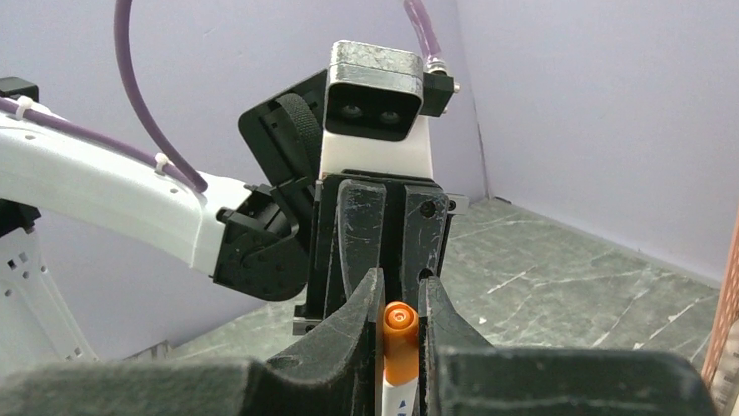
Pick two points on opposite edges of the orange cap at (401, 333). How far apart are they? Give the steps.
Real size: about 2.5 cm
Edge pixels: (401, 302), (401, 384)
Apparent size = 384 - 302 = 82 px
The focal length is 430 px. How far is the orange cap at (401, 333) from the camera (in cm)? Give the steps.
Distance = focal length * real size / apparent size = 430 * 2.5 / 82 = 13.1 cm
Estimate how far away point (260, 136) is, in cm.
26.1
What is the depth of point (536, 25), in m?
0.692
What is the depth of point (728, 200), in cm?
55.5
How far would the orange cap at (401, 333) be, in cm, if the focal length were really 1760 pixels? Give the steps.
Distance = focal length * real size / apparent size = 1760 * 2.5 / 82 = 53.7 cm
